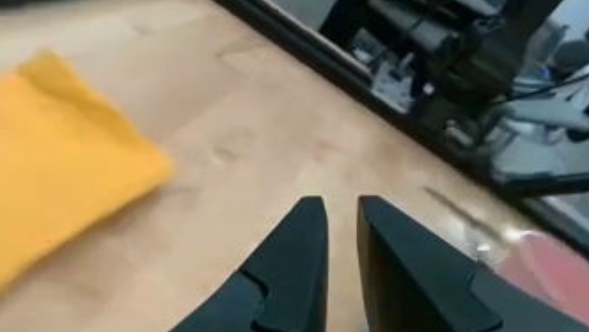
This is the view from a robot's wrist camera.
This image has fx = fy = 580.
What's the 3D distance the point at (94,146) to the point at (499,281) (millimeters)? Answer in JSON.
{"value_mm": 291}
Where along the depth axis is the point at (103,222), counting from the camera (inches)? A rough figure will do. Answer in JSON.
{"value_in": 12}
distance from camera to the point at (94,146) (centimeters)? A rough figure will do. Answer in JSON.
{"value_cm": 33}
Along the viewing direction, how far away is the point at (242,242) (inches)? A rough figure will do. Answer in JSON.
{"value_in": 14}
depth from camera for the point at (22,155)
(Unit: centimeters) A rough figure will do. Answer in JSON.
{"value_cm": 29}
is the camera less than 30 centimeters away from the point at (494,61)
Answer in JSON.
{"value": false}
